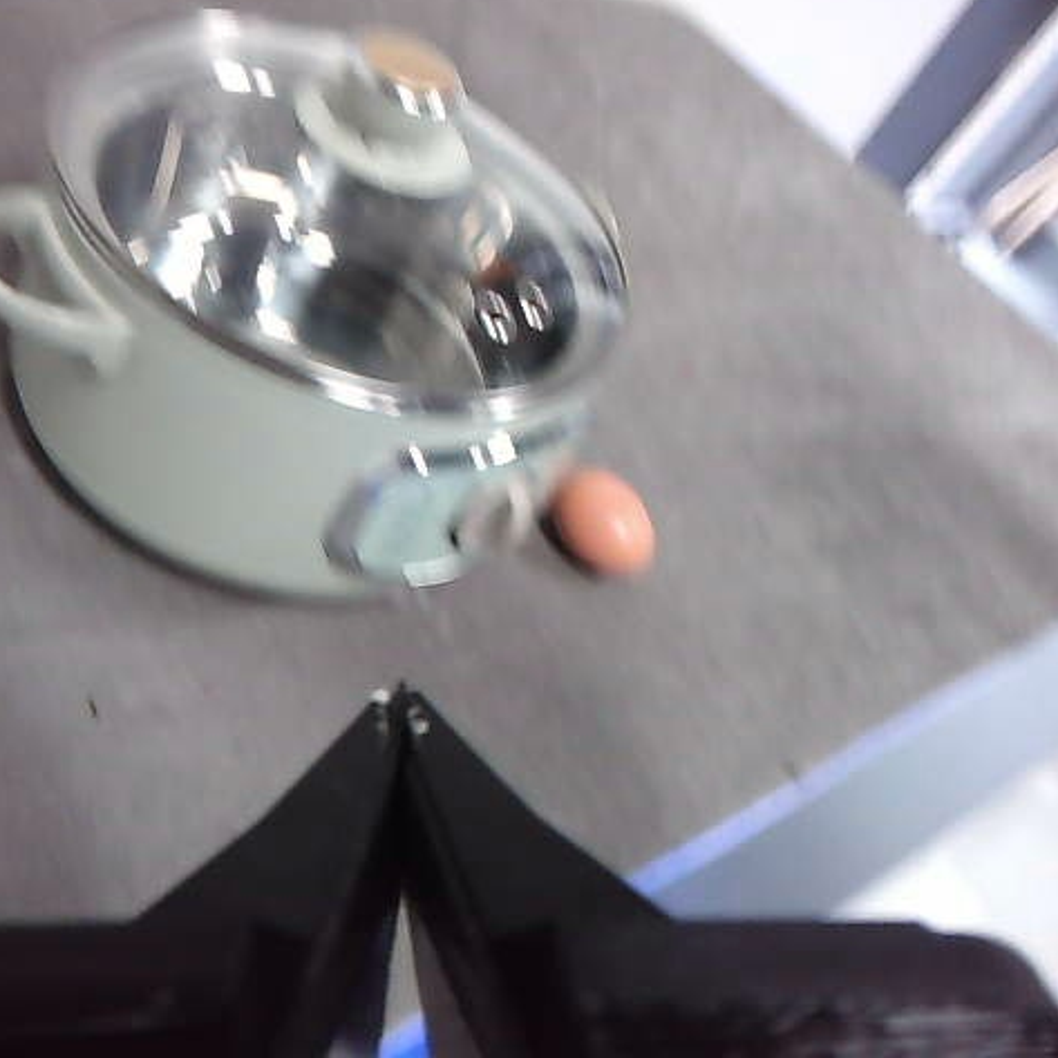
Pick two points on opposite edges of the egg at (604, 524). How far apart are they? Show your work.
True size ≈ 4.7 cm
Edges: (575, 554), (637, 492)
Apparent size = √((637 - 575)² + (554 - 492)²) = 88 px
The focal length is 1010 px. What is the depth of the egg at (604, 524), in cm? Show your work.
Depth = focal length · true size / apparent size = 1010 · 4.7 / 88 = 53.9 cm
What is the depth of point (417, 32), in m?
0.85
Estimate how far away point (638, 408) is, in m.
0.63
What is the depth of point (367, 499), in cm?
36.6
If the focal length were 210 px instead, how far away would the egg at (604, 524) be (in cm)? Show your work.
Depth = focal length · true size / apparent size = 210 · 4.7 / 88 = 11.2 cm
